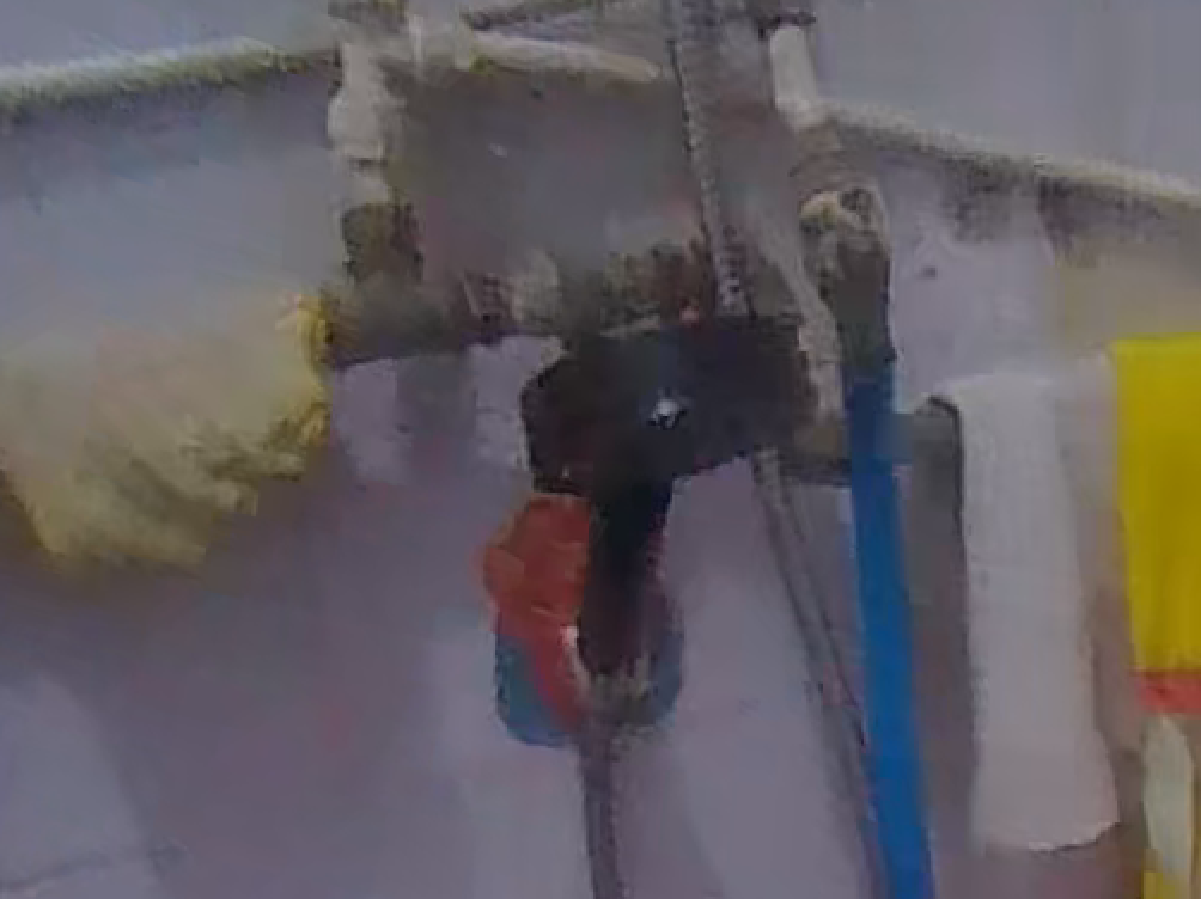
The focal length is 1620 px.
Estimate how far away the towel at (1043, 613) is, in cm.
66.8
